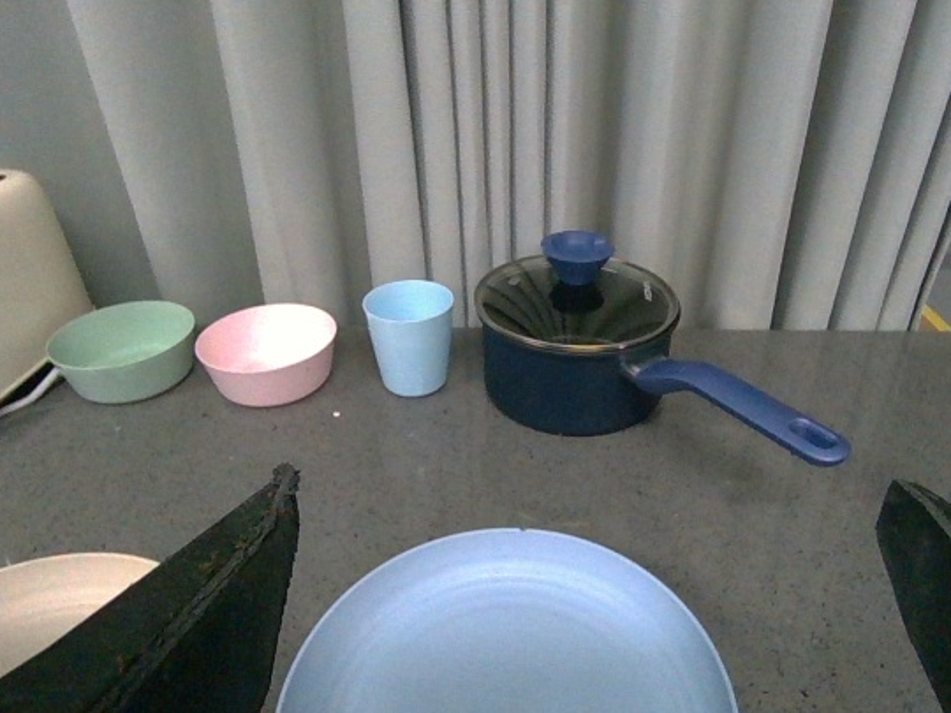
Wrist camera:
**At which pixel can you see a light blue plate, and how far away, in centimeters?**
(506, 654), 39 cm

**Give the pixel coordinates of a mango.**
I can't answer that: there isn't a mango in the photo.

